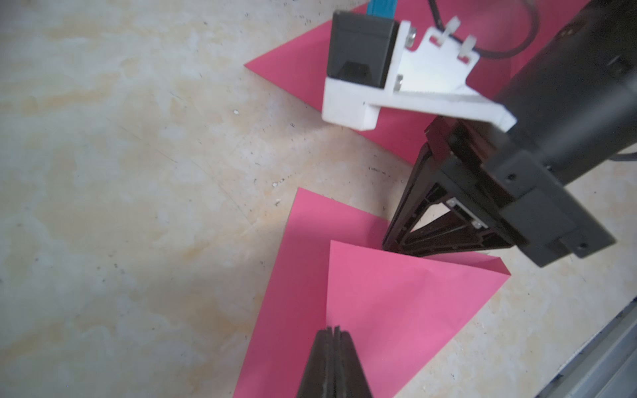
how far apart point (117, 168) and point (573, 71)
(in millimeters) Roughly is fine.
241

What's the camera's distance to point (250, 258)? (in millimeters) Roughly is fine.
154

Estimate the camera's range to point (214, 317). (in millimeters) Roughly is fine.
142

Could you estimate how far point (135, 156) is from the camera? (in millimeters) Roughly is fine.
151

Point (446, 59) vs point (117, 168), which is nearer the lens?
point (446, 59)

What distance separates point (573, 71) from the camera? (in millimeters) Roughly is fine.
85

